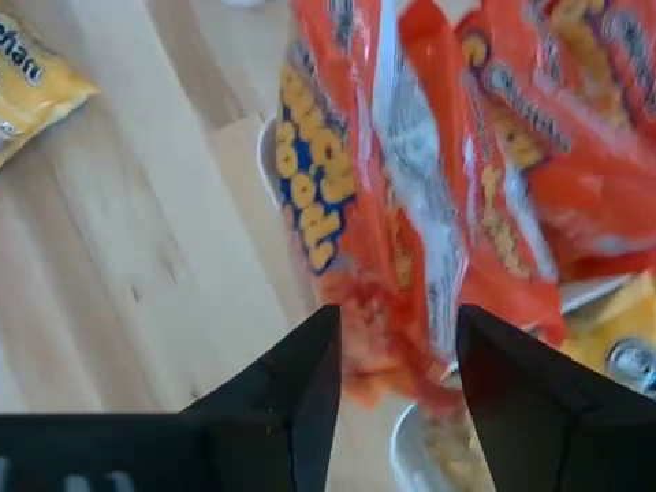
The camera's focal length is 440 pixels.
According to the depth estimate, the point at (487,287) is 17 cm from the camera.
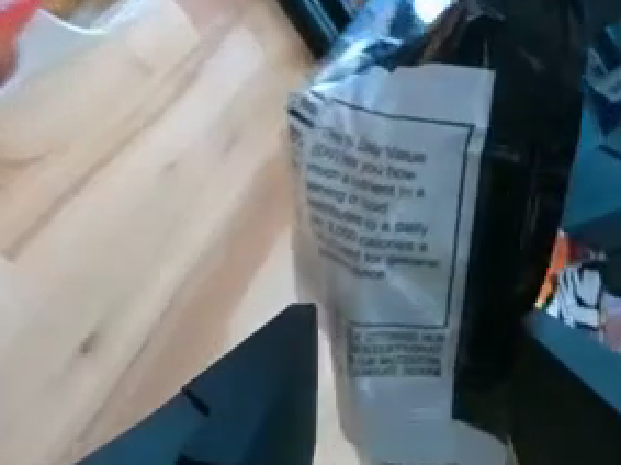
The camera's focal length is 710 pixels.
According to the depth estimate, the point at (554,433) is 8 cm from the camera.
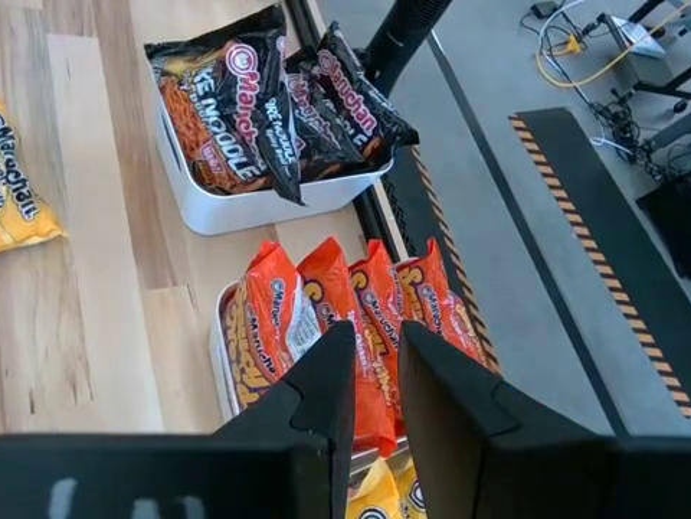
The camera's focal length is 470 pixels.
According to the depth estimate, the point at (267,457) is 3 cm from the camera.
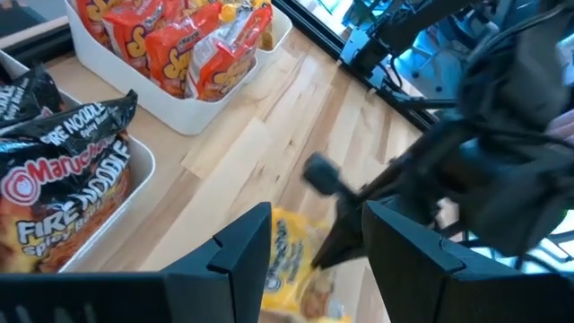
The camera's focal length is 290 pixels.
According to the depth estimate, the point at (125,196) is 25 cm from the camera.
